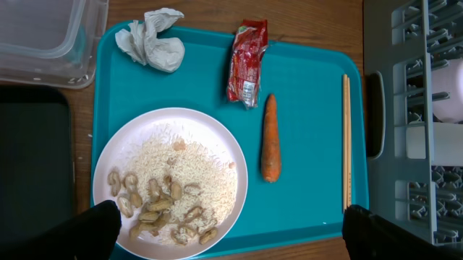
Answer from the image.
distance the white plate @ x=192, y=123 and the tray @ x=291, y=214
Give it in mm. Approx. 207 mm
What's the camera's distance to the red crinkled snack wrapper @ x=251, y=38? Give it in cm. Approx. 33.6 cm
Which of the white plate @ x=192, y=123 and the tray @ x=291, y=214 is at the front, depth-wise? The white plate
